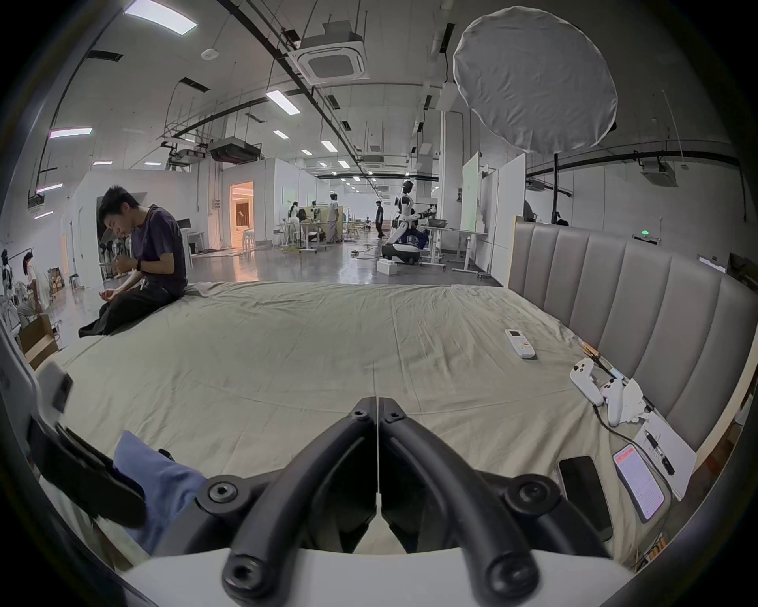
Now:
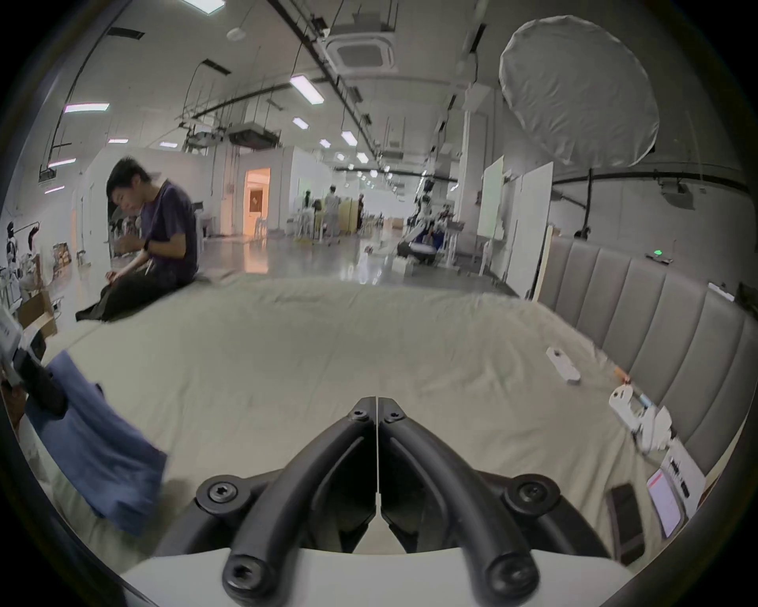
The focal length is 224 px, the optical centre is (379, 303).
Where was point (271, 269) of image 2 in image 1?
[261, 279]
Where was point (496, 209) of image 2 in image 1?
[475, 203]
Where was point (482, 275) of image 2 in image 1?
[467, 269]
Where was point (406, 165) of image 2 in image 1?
[387, 168]
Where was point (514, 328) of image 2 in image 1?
[474, 313]
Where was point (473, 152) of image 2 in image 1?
[451, 150]
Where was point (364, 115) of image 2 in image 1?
[342, 122]
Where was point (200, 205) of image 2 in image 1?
[187, 222]
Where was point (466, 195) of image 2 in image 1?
[447, 192]
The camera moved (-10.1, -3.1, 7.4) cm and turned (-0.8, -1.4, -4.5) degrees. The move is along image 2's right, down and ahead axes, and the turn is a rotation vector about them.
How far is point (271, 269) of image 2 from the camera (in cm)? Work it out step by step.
Same point in image 1: (261, 279)
Lens distortion: too large to triangulate
Depth ≈ 311.4 cm
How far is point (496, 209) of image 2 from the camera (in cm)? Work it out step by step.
Same point in image 1: (475, 203)
Lens distortion: too large to triangulate
Depth ≈ 329.9 cm
